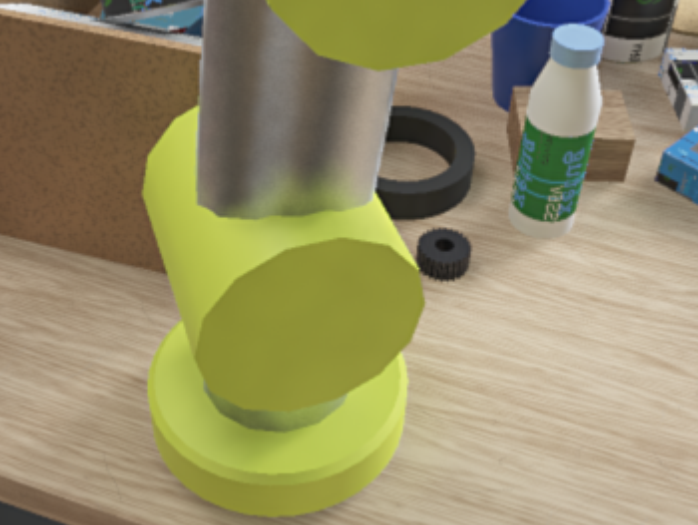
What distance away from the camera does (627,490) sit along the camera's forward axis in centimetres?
54.8

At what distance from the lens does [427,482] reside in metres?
0.55

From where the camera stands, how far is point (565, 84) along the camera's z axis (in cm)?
61.7

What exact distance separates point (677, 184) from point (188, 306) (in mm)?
422

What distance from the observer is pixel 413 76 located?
83.2 centimetres

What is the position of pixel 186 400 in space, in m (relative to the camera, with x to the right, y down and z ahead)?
(-0.085, 0.072, 0.537)

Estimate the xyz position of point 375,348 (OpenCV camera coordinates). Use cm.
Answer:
(1.2, 4.0, 47.6)

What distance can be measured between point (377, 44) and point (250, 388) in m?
0.19

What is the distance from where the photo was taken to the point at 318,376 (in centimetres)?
47.5

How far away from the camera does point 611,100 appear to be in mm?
748

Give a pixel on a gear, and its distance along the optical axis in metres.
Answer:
[443,254], 0.653 metres

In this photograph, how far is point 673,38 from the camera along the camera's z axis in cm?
89.1

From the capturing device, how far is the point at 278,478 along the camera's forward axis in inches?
19.93

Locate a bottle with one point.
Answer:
[557, 134]
